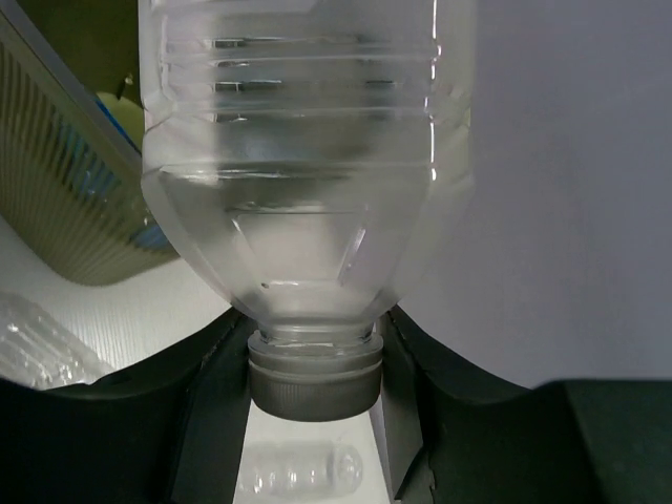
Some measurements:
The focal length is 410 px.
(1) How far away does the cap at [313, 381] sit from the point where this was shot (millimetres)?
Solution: 105 millimetres.
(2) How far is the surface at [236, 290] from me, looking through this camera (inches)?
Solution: 4.0 inches.
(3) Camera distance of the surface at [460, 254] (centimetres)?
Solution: 50.3 centimetres.
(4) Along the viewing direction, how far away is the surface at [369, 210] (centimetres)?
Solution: 9.1 centimetres.
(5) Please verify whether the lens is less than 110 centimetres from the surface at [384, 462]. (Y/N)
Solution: Y.
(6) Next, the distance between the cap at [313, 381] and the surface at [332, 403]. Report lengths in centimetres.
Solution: 0.8 centimetres.
